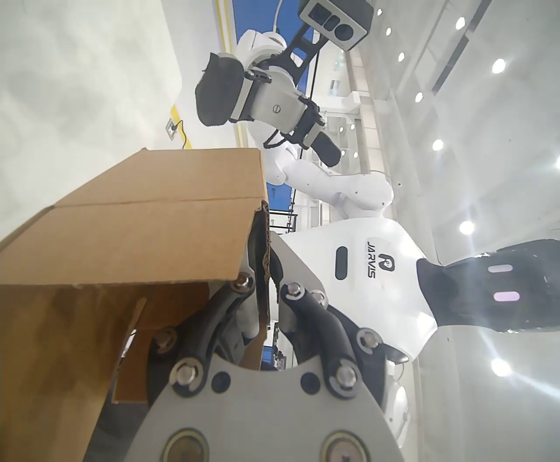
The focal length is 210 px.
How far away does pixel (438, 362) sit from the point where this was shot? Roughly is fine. 3.5 m
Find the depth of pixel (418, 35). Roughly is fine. 4.1 m
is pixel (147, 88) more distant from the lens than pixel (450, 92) No
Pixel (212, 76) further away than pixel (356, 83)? No
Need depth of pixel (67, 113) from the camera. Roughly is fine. 0.3 m
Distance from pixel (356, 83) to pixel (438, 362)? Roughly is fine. 6.8 m
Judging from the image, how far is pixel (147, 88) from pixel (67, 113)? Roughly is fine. 0.2 m
